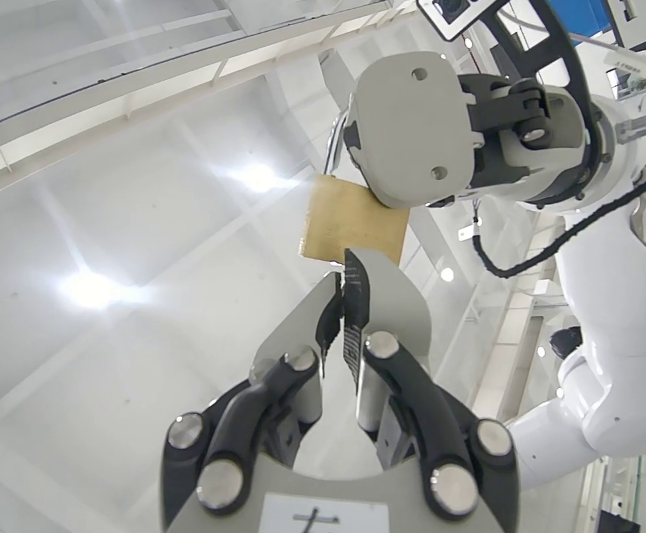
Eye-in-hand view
- depth at point <48, 214>: 2.4 m
- lens-to-point <89, 383> distance: 2.4 m
- point <110, 57> camera distance: 3.0 m
- 3D distance between point <48, 214> and point <40, 267>: 0.4 m
- closer one (point <40, 267>, point <263, 371>): point <263, 371>
